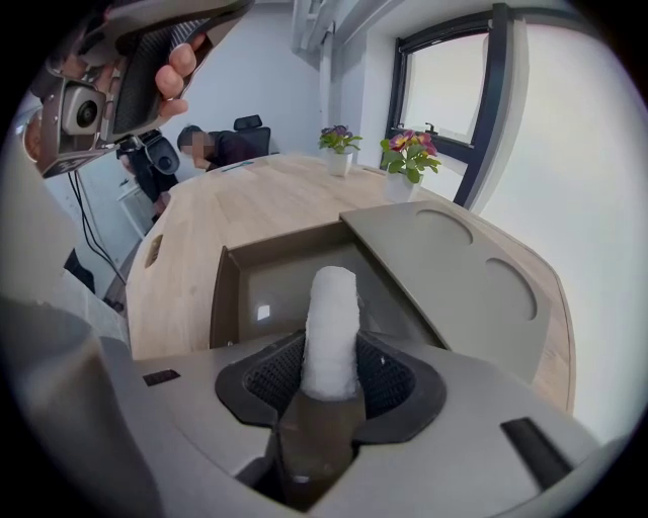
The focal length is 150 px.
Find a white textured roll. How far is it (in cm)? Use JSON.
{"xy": [329, 378], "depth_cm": 8.0}
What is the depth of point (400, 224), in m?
0.161
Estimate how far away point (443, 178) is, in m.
0.778
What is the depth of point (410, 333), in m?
0.118
